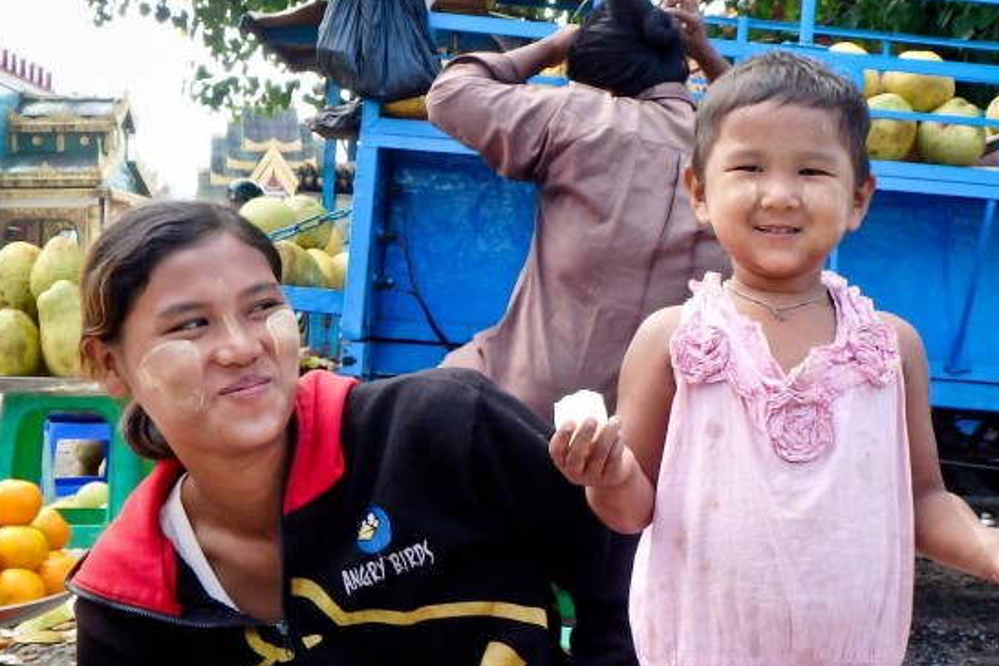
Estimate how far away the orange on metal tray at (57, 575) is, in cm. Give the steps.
Edge pixels: (63, 551), (47, 594)
Real span ≈ 11.2 cm
Apparent span = √((63 - 47)² + (594 - 551)²) = 46 px
Focal length ≈ 1130 px
Depth = focal length · real span / apparent span = 1130 · 11.2 / 46 = 275.1 cm
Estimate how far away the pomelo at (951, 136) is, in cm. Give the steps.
Edge pixels: (917, 135), (986, 135)
Real span ≈ 24.1 cm
Apparent span = 986 - 917 = 69 px
Depth = focal length · real span / apparent span = 1130 · 24.1 / 69 = 394.7 cm
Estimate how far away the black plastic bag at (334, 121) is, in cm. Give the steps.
Edge pixels: (307, 121), (361, 121)
Real span ≈ 20.8 cm
Apparent span = 361 - 307 = 54 px
Depth = focal length · real span / apparent span = 1130 · 20.8 / 54 = 435.3 cm
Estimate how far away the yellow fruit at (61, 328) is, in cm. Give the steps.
Edge pixels: (57, 281), (64, 377)
Real span ≈ 37.7 cm
Apparent span = √((64 - 57)² + (377 - 281)²) = 96 px
Depth = focal length · real span / apparent span = 1130 · 37.7 / 96 = 443.8 cm
